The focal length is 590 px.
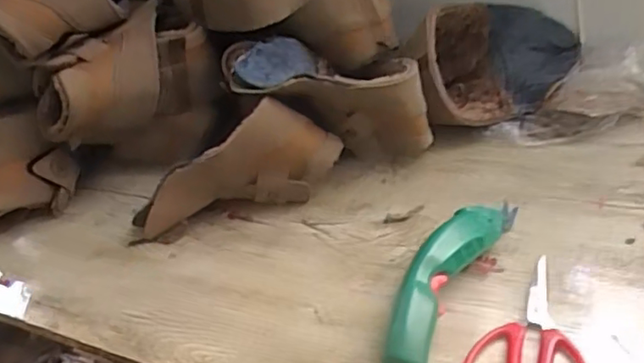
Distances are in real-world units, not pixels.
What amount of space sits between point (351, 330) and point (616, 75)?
483 millimetres

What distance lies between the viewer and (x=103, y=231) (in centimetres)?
73.0

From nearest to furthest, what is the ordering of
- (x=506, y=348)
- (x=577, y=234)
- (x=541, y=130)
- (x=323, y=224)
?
(x=506, y=348) < (x=577, y=234) < (x=323, y=224) < (x=541, y=130)

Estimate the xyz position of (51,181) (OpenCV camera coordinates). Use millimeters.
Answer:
(-344, -1, 748)

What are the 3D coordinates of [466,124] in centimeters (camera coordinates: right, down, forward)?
(18.5, -7.3, 75.4)

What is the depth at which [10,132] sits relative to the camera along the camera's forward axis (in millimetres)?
716

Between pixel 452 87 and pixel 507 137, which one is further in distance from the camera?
pixel 452 87

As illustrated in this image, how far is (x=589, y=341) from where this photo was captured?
493 mm

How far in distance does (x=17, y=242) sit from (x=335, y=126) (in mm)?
415

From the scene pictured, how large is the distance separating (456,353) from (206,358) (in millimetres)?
226

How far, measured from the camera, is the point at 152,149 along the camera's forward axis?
2.534ft

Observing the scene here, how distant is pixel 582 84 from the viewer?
753 mm

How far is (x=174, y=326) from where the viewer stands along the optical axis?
22.94 inches

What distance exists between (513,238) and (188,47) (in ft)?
1.519

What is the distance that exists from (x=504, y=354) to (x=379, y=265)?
0.160 meters

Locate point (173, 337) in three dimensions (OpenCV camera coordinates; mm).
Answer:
(-144, 151, 571)

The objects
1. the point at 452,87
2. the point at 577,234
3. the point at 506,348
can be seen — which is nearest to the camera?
the point at 506,348

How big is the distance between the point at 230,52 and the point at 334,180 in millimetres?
216

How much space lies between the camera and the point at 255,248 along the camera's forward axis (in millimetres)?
660

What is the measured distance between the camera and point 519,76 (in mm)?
800

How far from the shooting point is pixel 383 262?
61.4 cm
